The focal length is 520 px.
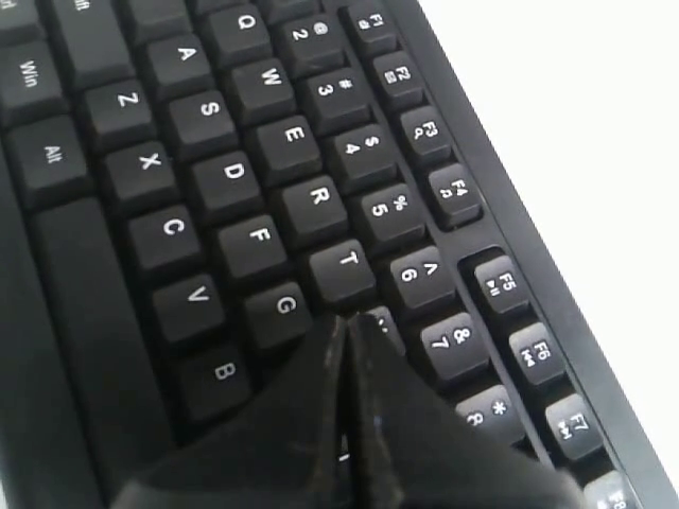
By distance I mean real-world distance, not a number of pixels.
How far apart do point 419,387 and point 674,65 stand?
0.590ft

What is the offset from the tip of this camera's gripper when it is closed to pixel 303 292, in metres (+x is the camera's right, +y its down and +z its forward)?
(-0.010, -0.019, 0.011)

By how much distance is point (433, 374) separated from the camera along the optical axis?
128mm

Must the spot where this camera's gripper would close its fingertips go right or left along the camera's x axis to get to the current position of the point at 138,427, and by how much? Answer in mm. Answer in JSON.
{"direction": "left", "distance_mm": 45}

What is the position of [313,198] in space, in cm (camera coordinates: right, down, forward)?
(-0.7, -0.9, 13.7)

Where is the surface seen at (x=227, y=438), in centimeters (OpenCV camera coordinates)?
(-1.4, 2.6, 6.5)

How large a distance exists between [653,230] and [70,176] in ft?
0.574

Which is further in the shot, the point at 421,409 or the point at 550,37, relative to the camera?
the point at 550,37

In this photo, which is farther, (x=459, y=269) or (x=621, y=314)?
(x=621, y=314)

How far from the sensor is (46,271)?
125 millimetres

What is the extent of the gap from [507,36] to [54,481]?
187 mm

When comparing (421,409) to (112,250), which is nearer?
(421,409)

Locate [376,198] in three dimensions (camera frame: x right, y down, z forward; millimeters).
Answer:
(10, -9, 139)

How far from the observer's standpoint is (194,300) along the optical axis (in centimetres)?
12.5

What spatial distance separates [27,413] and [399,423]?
3.55 inches

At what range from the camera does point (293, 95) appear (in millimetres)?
145

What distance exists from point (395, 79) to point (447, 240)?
49 millimetres

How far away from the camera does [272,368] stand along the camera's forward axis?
12.4 centimetres

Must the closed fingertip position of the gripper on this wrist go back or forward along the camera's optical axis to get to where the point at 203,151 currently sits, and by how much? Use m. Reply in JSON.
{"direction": "forward", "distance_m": 0.018}

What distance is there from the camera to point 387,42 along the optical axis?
155mm

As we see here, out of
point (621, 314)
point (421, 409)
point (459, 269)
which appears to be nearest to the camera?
point (421, 409)

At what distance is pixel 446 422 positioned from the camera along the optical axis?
71mm

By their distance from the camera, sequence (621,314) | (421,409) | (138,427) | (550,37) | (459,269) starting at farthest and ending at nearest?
(550,37) > (621,314) > (459,269) > (138,427) > (421,409)

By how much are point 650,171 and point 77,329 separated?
181 millimetres

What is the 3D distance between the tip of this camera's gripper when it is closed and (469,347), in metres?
0.033

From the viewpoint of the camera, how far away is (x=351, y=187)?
5.55 inches

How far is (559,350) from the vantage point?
5.29 inches
